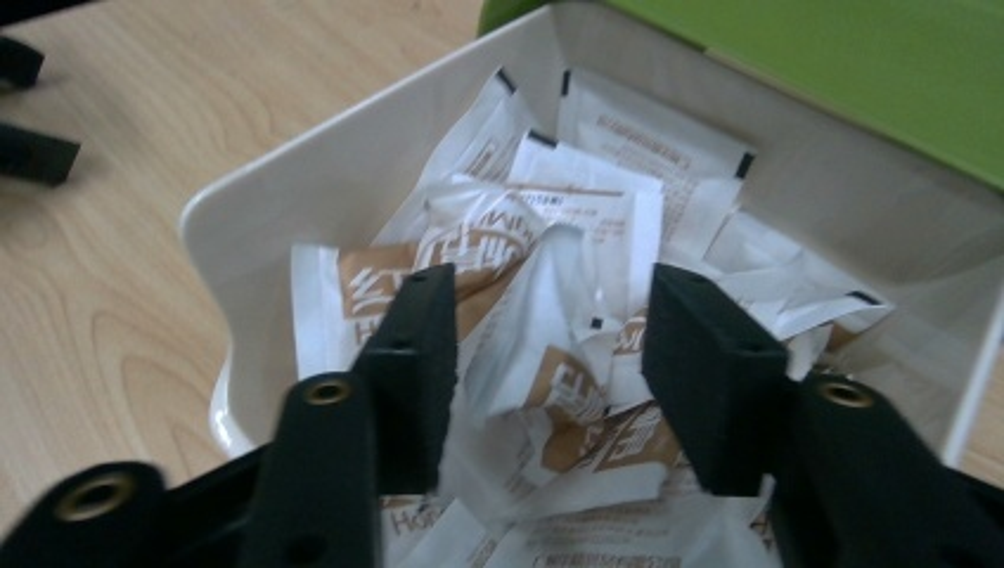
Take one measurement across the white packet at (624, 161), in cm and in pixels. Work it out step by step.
Real size ≈ 6.7 cm
Opposite edges: (559, 127), (727, 215)
Size in pixels = √((727 − 559)² + (215 − 127)²) = 190 px
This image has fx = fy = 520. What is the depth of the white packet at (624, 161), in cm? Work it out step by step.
Depth = focal length × real size ÷ size in pixels = 520 × 6.7 ÷ 190 = 18.3 cm
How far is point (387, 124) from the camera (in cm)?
13.2
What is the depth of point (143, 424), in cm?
18.7
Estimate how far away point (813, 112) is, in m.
0.129
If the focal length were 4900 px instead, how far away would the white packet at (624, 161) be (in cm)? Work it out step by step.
Depth = focal length × real size ÷ size in pixels = 4900 × 6.7 ÷ 190 = 172.8 cm
